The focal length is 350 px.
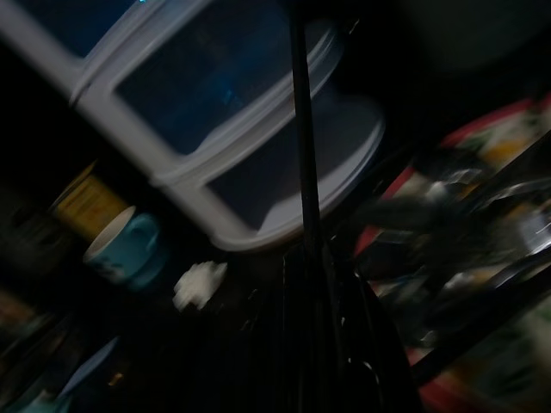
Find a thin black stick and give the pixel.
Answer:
[300, 130]

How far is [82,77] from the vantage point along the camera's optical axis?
27.1cm

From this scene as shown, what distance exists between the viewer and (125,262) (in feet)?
1.408

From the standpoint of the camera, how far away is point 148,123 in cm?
30.4

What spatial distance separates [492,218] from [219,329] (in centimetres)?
24.1

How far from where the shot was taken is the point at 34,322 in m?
0.467

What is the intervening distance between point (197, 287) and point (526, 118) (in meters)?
0.318

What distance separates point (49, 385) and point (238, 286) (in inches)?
10.64

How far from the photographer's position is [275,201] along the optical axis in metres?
0.369

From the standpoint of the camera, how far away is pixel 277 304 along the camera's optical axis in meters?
0.082

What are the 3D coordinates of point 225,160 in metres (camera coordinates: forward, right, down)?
(0.299, -0.045, -0.038)

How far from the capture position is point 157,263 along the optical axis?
45.2cm

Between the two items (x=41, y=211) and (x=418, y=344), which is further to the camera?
(x=41, y=211)

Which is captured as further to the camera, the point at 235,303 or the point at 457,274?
the point at 235,303

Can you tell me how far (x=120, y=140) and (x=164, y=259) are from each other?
0.198 m

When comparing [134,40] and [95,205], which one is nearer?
[134,40]

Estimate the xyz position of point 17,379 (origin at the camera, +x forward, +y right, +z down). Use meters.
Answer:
(0.436, -0.326, 0.219)

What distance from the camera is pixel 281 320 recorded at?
0.252 feet
